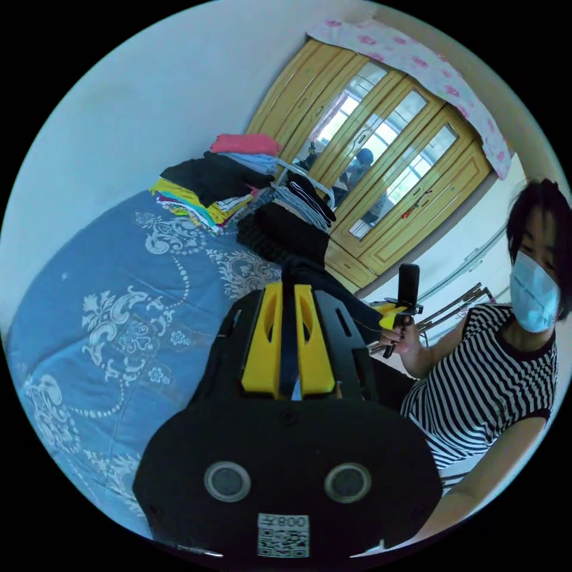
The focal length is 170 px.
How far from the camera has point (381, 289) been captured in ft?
8.212

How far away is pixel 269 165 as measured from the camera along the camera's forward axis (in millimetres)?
1078

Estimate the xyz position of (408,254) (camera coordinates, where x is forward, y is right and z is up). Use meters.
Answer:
(2.075, 1.802, 0.549)

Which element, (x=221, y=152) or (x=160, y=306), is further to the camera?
(x=221, y=152)

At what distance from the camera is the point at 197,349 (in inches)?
19.44

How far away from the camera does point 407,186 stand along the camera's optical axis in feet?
4.706

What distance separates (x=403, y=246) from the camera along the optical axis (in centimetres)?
202.3

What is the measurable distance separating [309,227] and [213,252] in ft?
1.978

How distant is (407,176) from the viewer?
4.415ft

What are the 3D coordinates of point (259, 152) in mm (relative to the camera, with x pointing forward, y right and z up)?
(961, -201, 1007)

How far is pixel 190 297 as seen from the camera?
1.892 feet

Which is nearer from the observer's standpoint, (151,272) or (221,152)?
(151,272)

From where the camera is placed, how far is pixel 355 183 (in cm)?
155.5

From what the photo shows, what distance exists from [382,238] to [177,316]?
2379mm

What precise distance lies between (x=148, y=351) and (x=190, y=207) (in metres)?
0.677

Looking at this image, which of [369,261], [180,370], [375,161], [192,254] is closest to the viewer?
[180,370]

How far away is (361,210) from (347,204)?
204mm

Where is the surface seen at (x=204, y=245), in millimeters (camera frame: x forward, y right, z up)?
(739, -403, 223)

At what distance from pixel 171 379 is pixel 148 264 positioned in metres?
0.459

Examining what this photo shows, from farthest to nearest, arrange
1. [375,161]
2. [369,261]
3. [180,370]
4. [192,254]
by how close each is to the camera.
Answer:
[369,261] → [375,161] → [192,254] → [180,370]

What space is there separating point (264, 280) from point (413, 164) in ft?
6.822

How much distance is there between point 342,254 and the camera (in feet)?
7.407

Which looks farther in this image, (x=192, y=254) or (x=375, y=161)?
(x=375, y=161)
